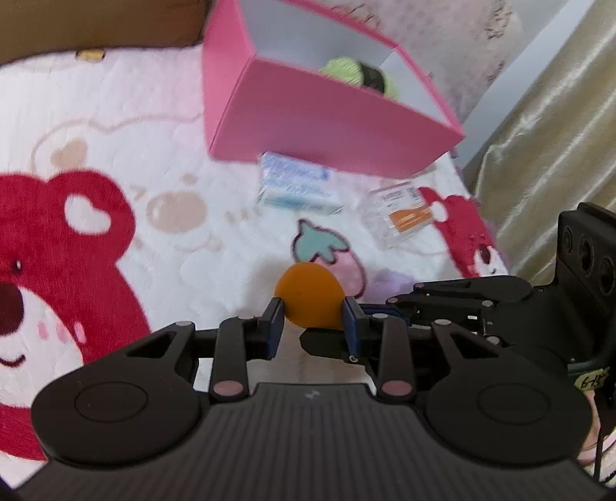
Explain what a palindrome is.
A palindrome is a word or phrase that reads the same backwards as forwards, such as "level".
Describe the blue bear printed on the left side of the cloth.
The bear printed on the left side is red rather than blue, with a white muzzle and pink cheeks.
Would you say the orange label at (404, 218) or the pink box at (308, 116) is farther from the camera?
The orange label.
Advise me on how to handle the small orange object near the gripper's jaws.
Close the jaws gently around its sides and avoid squeezing harder than needed, in case it's soft.
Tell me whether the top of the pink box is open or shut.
It's open.
